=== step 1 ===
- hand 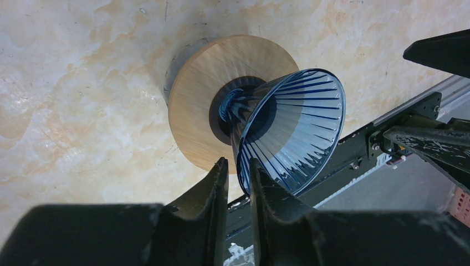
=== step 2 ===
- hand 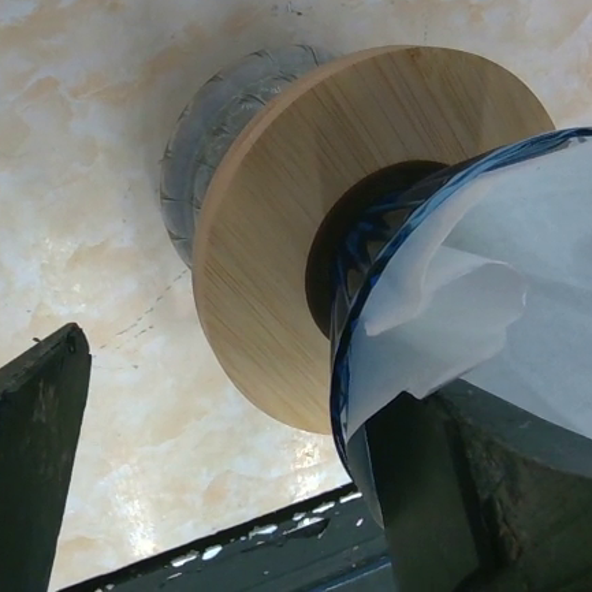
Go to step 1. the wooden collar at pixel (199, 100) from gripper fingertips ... 6 cm
